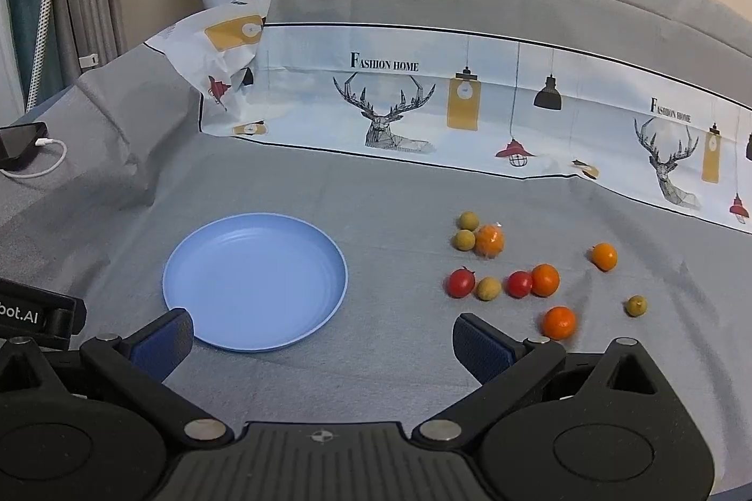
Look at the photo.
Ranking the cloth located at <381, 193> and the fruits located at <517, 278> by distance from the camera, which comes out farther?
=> My answer is the cloth.
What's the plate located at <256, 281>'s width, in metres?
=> Looks like 0.196 metres.
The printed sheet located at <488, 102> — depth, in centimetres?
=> Roughly 68.0 centimetres from the viewpoint.
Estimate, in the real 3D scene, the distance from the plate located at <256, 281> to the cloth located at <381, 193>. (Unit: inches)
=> Estimated: 9.2 inches.
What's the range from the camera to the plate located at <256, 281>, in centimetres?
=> Somewhere near 42.8 centimetres.
